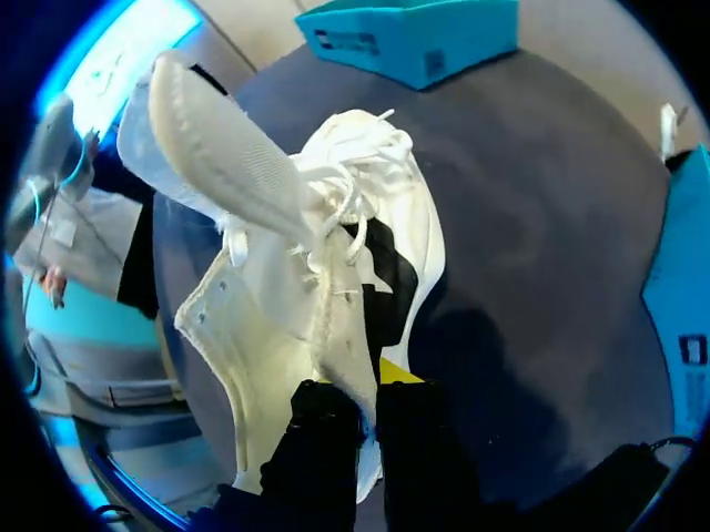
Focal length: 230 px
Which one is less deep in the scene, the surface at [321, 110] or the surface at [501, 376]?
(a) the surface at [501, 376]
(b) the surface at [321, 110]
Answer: a
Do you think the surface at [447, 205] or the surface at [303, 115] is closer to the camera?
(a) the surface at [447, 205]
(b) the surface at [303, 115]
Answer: a
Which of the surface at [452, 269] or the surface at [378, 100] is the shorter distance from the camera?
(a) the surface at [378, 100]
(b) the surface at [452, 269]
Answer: b
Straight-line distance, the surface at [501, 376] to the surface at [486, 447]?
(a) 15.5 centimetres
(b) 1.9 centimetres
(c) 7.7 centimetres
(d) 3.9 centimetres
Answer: c
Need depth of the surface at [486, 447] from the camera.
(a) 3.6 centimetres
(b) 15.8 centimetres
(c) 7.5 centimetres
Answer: b
